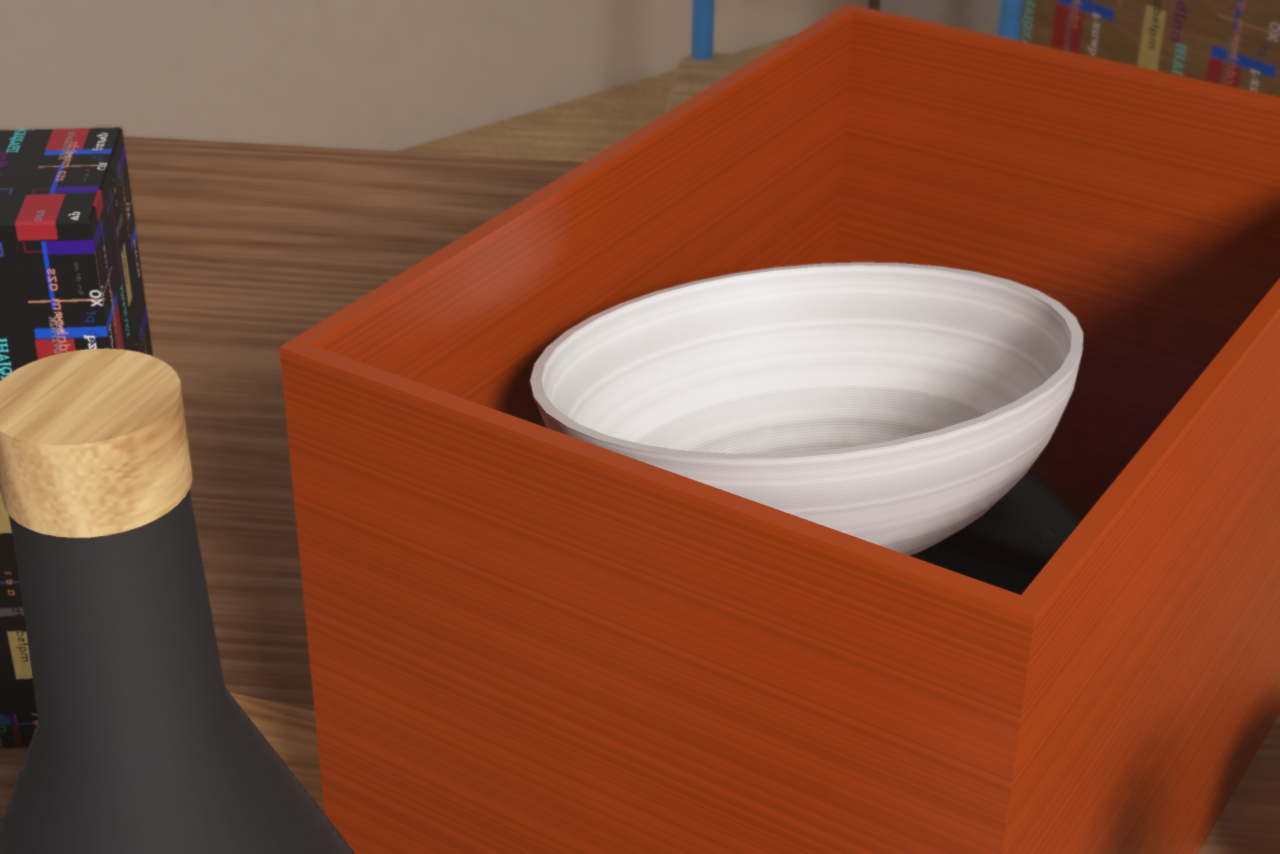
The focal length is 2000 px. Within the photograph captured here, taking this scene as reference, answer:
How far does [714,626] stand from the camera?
45.3cm

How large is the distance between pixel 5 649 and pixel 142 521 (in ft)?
1.275

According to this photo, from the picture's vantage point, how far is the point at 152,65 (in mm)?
3048

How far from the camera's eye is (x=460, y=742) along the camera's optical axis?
52.3 cm

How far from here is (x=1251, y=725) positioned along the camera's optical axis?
67.4 centimetres

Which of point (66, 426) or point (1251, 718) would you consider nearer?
point (66, 426)

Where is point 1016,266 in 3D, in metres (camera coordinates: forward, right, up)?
(0.712, 0.134, 0.057)

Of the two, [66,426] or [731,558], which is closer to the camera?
[66,426]

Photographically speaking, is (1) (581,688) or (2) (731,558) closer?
(2) (731,558)

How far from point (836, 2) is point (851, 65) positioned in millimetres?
3318

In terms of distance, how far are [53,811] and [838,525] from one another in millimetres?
212

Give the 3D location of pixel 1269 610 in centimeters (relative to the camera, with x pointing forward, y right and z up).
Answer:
(63.7, 20.1, -5.8)

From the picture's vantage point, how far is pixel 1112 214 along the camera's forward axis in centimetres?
68.3

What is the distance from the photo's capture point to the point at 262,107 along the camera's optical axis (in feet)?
10.511

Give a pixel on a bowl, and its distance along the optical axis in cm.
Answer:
[827, 390], 60.2 cm

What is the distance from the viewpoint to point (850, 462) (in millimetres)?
473

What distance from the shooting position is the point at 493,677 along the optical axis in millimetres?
504

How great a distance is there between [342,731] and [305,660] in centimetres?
19.7
